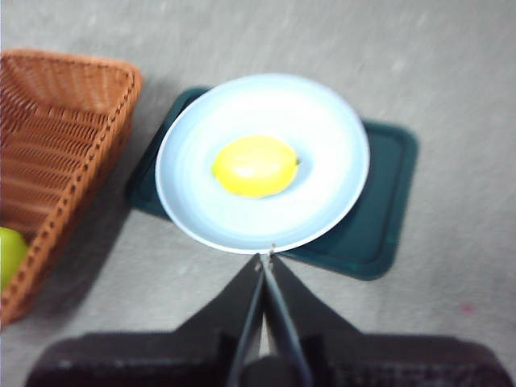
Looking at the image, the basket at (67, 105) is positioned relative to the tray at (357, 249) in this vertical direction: up.
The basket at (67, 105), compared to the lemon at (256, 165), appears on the left side in the image.
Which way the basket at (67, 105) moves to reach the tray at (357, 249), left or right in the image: right.
